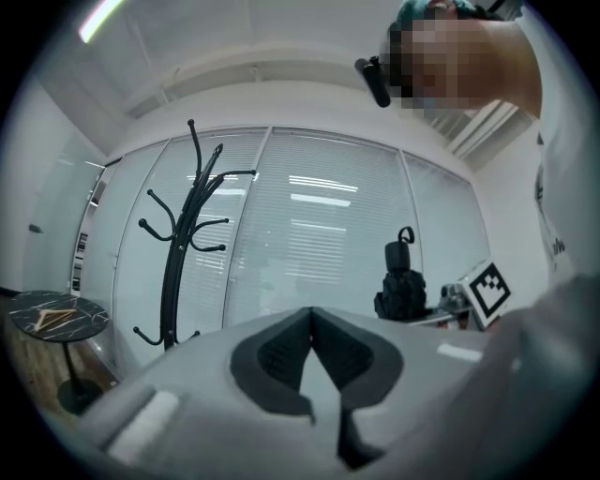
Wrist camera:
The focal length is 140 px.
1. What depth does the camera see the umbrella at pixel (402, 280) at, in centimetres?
Roughly 18cm.
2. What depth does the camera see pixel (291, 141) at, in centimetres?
Roughly 87cm.
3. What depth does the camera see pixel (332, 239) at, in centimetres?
Roughly 71cm.
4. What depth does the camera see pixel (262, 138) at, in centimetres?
Roughly 87cm.
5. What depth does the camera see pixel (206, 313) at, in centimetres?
Roughly 57cm.
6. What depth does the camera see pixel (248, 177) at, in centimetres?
Roughly 77cm.
